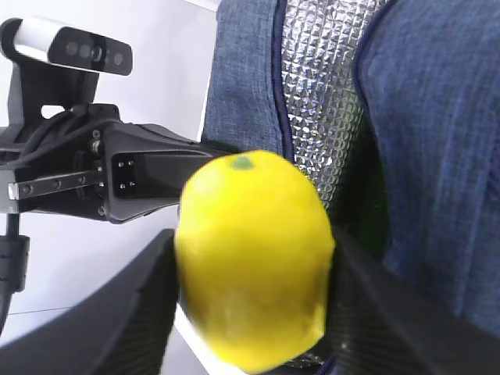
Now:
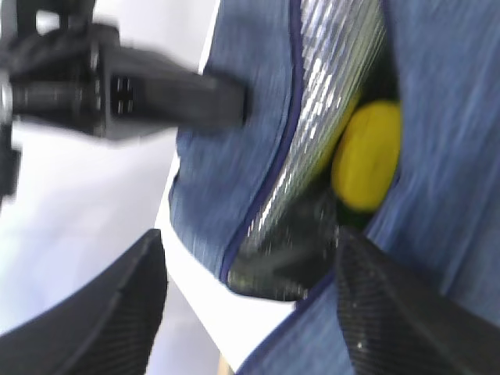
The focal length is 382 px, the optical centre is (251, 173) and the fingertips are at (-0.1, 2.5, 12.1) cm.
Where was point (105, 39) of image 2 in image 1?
[106, 119]
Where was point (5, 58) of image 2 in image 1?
[11, 151]
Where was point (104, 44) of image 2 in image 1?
[104, 127]
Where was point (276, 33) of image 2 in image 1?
[263, 103]
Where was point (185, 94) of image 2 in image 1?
[183, 165]
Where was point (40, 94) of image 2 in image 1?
[45, 182]
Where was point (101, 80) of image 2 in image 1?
[103, 161]
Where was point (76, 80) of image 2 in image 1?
[79, 165]
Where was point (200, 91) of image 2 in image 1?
[197, 161]
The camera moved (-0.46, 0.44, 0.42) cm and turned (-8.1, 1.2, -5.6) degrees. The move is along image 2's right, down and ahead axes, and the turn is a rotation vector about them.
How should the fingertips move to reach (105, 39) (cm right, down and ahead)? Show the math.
Same point in image 1: (106, 119)
Lens distortion: small
Without the rotation = (106, 119) rotated by (8.1, -1.2, 5.6) degrees = (101, 47)
Shift in y = 47 − 39 = 8 px, too small to triangulate
Depth ≈ 19.4 cm
Right of the camera ≈ -7.3 cm
Down from the camera ≈ -6.7 cm
Offset = (right, down, depth) − fingertips = (-7.3, -6.7, 19.4) − (-0.1, 2.5, 12.1) = (-7.2, -9.2, 7.3) cm
Between the fingers? no
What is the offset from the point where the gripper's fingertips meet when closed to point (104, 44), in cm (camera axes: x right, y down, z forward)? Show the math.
Same point in image 1: (104, 127)
Lens distortion: small, but the point shifts too little to triangulate reliably
Depth ≈ 18.9 cm
Right of the camera = (x − centre x) × depth ÷ focal length = (104 − 251) × 18.9 ÷ 382 = -7.3 cm
Down from the camera = (y − centre y) × depth ÷ focal length = (44 − 173) × 18.9 ÷ 382 = -6.4 cm
Offset = (right, down, depth) − fingertips = (-7.3, -6.4, 18.9) − (-0.1, 2.5, 12.1) = (-7.2, -8.9, 6.8) cm
Between the fingers? no
